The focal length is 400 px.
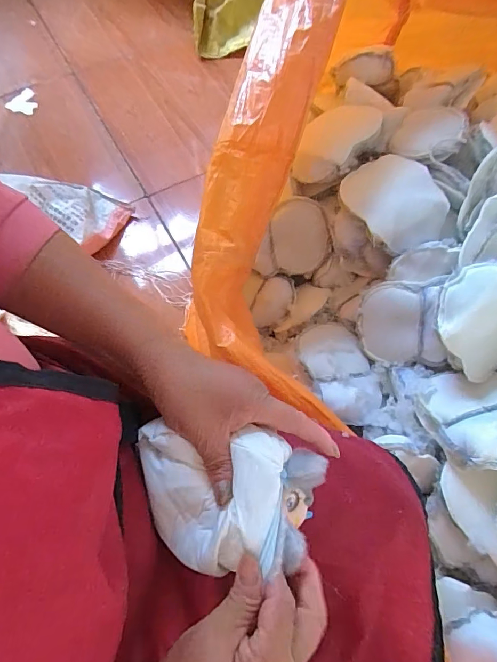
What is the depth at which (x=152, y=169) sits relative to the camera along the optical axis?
110.8 cm

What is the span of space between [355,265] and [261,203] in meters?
0.259

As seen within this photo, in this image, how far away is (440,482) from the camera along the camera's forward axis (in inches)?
21.98

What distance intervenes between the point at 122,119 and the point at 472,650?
4.498ft

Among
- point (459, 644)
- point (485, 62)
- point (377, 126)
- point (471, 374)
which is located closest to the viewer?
point (459, 644)

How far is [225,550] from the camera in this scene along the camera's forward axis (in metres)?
0.284

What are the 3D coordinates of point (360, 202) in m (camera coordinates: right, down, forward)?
(0.189, -0.216, 0.681)

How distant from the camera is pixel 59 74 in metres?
1.227

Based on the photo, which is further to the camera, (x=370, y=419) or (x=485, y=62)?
(x=485, y=62)

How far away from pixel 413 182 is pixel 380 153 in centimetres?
11.3

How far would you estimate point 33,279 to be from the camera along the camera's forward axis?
304 mm

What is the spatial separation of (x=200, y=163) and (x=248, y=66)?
550 mm

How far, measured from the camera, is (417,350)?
2.120ft

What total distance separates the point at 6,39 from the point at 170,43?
22.21 inches

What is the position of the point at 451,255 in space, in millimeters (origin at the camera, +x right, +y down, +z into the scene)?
(310, -115, 616)

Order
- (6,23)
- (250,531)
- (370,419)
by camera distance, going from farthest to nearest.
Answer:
(6,23) > (370,419) > (250,531)

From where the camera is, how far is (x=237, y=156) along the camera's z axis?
1.860 ft

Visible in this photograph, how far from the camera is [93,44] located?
1.303 meters

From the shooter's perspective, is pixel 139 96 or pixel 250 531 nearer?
pixel 250 531

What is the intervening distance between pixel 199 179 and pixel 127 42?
0.614 metres

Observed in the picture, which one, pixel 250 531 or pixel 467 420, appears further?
pixel 467 420

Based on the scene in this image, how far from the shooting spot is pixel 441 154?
26.43 inches

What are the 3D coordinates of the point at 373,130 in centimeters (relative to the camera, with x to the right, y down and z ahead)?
(22.3, -35.9, 72.3)
